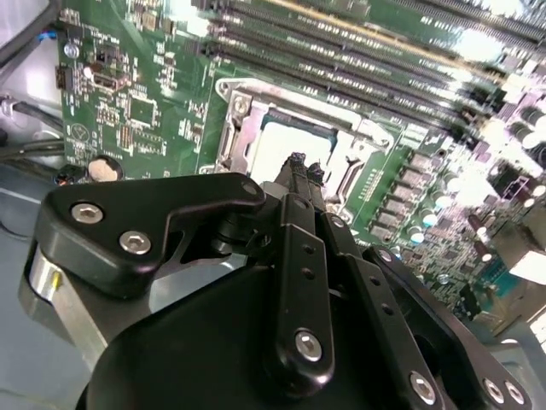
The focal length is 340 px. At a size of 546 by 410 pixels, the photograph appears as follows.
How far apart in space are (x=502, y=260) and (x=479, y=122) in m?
0.090

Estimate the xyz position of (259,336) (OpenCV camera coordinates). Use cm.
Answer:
(-0.2, 2.7, 6.8)

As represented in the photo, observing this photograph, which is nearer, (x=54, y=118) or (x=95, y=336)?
(x=95, y=336)

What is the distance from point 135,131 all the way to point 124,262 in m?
0.163

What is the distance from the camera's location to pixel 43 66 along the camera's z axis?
0.688 ft

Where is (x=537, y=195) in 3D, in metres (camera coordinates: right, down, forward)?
(0.143, -0.004, 0.180)

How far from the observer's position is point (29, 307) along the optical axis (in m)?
0.080

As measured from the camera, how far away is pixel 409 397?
0.060 metres

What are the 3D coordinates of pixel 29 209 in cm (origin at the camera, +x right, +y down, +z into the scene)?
(-17.0, 0.5, 23.5)

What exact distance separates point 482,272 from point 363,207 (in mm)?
96

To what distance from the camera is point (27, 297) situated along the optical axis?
0.079 meters

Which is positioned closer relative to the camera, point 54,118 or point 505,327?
point 505,327

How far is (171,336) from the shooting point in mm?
60

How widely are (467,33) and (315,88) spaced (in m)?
0.074

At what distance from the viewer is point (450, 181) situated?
0.614ft

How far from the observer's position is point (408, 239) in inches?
8.69

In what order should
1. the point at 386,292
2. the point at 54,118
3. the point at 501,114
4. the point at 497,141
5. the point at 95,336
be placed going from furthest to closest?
the point at 54,118
the point at 497,141
the point at 501,114
the point at 386,292
the point at 95,336

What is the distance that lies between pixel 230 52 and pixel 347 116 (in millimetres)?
69

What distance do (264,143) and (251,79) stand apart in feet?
0.116

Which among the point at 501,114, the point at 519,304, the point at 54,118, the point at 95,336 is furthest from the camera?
the point at 54,118

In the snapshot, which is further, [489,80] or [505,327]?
[505,327]

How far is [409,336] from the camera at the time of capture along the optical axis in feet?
0.252

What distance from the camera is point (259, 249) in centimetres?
10.9
